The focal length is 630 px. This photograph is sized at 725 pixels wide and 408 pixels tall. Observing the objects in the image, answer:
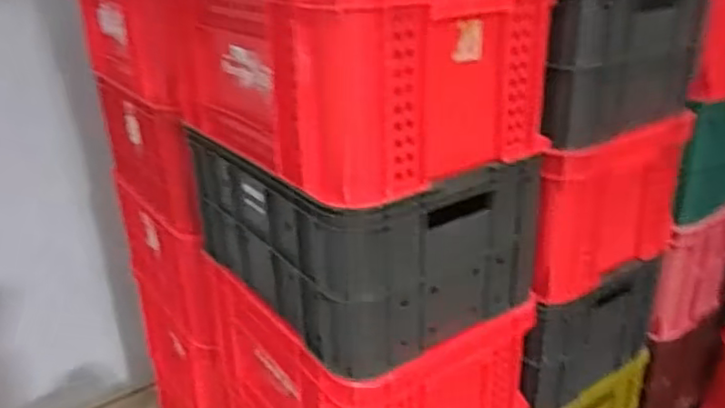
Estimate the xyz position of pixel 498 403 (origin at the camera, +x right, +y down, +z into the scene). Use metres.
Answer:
(0.205, 0.303, 0.951)

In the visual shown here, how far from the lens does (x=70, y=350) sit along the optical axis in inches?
81.25

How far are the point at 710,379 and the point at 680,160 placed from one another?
0.594 m

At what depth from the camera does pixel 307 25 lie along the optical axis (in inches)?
25.22

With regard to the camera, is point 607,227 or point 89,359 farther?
point 89,359

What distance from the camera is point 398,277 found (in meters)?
0.750

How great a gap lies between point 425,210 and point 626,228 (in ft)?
1.470

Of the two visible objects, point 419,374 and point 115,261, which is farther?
point 115,261

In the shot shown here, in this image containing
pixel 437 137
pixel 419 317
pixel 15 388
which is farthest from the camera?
pixel 15 388

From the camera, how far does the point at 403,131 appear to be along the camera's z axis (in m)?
0.693

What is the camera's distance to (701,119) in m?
1.029

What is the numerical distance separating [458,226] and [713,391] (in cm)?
93.7

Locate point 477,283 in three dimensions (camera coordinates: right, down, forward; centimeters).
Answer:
(15.4, 10.7, 84.2)

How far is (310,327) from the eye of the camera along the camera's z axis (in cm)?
81.0

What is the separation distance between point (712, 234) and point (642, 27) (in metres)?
0.537

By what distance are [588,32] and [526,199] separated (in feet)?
0.756

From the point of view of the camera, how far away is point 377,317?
0.751m

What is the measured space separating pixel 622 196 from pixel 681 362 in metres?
0.516

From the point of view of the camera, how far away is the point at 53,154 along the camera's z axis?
6.831 ft

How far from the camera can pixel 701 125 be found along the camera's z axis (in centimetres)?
103.8

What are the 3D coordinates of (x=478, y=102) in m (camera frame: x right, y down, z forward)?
(0.138, -0.121, 0.743)

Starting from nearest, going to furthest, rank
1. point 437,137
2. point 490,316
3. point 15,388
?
1. point 437,137
2. point 490,316
3. point 15,388
